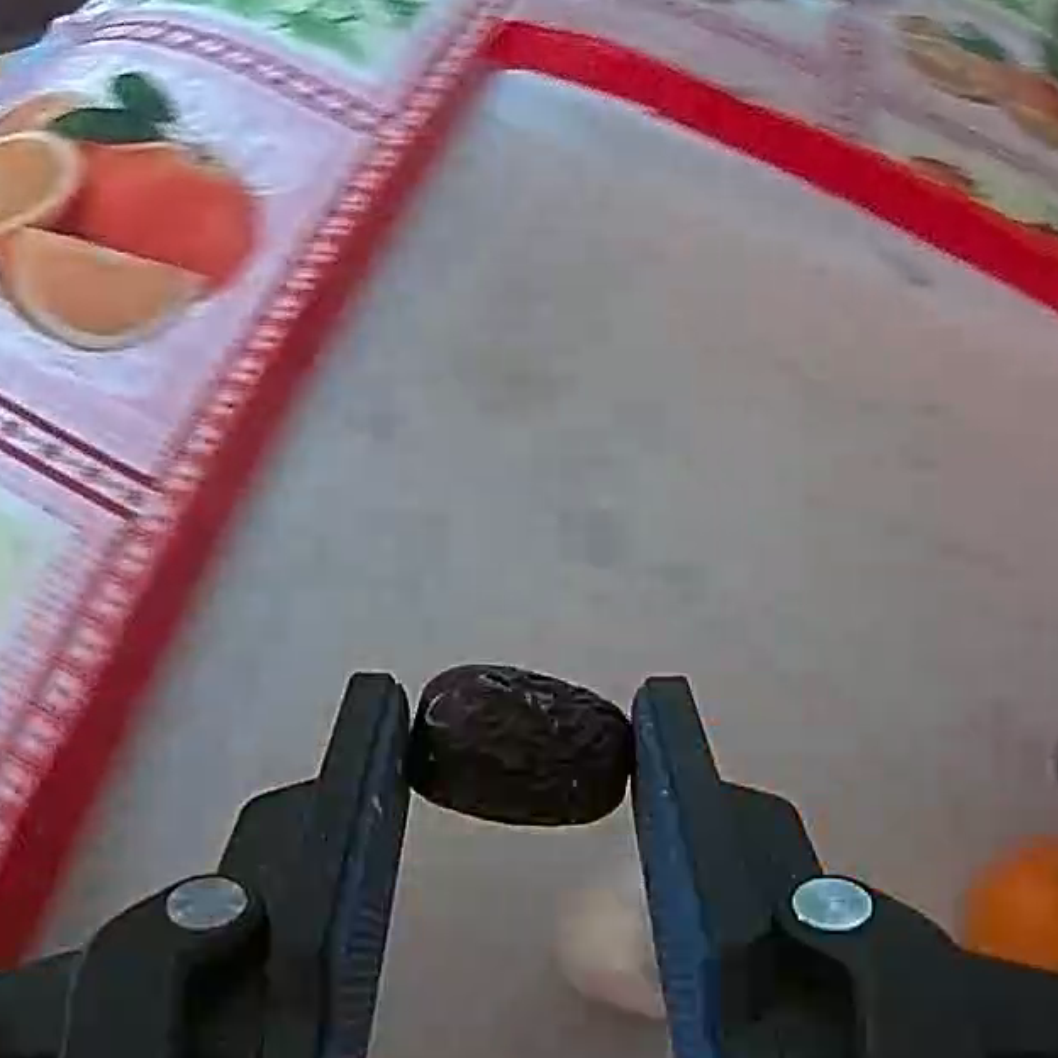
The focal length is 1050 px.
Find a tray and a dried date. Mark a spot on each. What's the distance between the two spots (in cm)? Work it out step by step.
Tray: pixel (701, 419), depth ~ 22.5 cm
Dried date: pixel (524, 768), depth ~ 10.9 cm
Difference in the image plane ~ 5.5 cm
Depth difference = 22.5 - 10.9 = 11.6 cm
Total distance = sqrt(difference in the image plane**2 + depth difference**2) = sqrt(5.5**2 + 11.6**2) = 12.8 cm
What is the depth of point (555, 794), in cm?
11.0
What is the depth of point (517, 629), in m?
0.186
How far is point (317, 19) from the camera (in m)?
0.273
